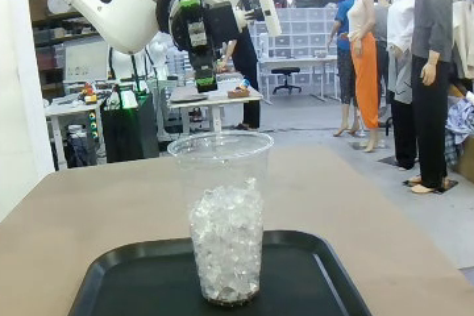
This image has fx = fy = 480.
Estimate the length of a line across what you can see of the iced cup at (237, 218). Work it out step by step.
Actual size: about 14.8 cm
Edge pixels: (217, 133), (255, 294)
Size in the image = sqrt((255 - 217)^2 + (294 - 133)^2) = 165 px
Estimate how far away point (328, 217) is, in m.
0.589
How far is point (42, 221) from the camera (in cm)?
71.5
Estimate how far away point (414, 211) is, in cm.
274.9
